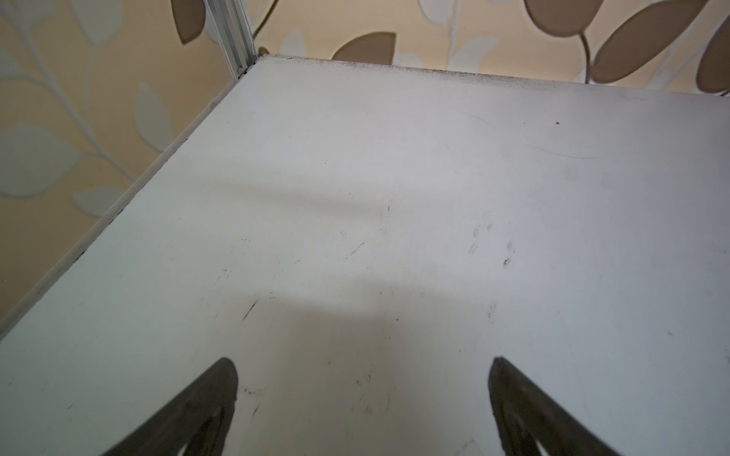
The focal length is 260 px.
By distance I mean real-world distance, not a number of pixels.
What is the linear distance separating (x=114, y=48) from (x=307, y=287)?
11.72 inches

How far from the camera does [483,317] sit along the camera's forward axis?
0.539 feet

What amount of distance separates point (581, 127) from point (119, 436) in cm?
44.3

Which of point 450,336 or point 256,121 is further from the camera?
point 256,121

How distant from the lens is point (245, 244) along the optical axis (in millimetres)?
197

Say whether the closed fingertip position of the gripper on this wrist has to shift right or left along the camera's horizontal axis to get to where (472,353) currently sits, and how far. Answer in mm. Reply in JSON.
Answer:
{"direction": "right", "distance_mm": 65}

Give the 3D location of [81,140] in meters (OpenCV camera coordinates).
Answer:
(-0.256, -0.074, 0.230)

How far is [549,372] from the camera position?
14.7 cm

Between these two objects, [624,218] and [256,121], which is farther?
[256,121]

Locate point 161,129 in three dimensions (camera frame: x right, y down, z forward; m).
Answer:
(-0.245, -0.111, 0.307)

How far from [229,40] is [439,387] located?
49.6 centimetres

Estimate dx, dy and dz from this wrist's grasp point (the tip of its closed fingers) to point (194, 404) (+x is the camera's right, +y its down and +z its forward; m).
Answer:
(-0.046, -0.005, -0.023)

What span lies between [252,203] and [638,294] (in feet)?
0.962

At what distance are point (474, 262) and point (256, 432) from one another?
0.543ft

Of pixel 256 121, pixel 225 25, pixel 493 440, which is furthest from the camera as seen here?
pixel 225 25

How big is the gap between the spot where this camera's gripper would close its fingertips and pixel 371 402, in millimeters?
59

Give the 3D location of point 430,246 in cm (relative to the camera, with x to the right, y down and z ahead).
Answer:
(5.1, 1.3, 19.4)

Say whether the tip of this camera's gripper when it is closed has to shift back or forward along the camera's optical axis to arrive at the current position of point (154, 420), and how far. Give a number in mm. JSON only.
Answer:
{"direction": "back", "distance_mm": 30}

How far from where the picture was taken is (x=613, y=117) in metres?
0.288

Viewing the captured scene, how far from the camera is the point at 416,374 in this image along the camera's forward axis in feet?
0.480

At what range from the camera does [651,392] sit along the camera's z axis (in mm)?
141

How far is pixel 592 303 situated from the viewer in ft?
0.555

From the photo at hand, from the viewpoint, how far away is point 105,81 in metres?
0.244

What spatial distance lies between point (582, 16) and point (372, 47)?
0.849 feet

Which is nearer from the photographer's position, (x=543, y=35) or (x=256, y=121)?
(x=256, y=121)

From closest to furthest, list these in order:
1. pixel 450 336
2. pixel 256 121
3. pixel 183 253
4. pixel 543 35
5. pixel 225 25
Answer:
pixel 450 336, pixel 183 253, pixel 256 121, pixel 543 35, pixel 225 25

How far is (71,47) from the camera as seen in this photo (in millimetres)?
216
